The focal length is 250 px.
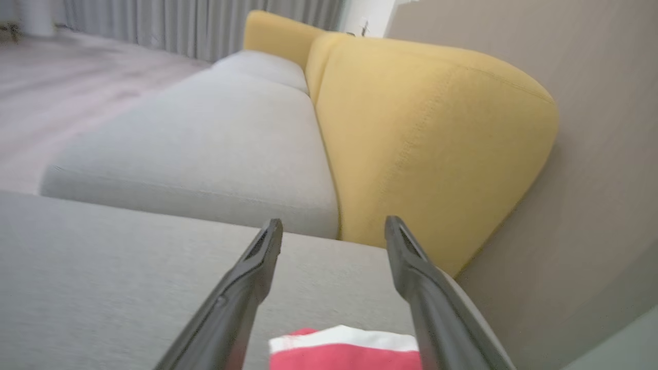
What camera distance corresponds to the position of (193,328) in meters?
0.062

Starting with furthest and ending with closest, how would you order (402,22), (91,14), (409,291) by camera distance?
(91,14)
(402,22)
(409,291)

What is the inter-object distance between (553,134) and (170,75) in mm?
2619

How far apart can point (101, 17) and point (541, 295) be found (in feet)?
13.687

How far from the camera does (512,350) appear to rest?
477mm

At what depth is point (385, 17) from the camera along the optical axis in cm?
145.1

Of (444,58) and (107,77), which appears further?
(107,77)

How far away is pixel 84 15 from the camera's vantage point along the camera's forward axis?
8.310 ft

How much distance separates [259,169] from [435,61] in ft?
1.241

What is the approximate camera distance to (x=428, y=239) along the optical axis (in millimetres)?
510

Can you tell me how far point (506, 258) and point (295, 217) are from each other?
437 mm

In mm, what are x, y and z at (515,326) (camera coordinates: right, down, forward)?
(357, 231, 476)

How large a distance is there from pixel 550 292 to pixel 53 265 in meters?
0.684

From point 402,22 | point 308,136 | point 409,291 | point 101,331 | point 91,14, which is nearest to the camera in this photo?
point 409,291

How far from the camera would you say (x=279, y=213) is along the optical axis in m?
0.492

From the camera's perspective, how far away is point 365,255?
0.390 m

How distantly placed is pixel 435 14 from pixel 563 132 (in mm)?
787

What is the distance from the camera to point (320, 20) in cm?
290.8

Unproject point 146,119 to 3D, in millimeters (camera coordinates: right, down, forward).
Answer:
(-410, -194, 559)

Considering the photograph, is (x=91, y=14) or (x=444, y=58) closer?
(x=444, y=58)

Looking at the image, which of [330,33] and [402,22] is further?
[330,33]

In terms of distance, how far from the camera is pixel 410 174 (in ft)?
1.419

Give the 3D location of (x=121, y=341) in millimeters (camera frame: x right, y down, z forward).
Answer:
(-164, 107, 193)
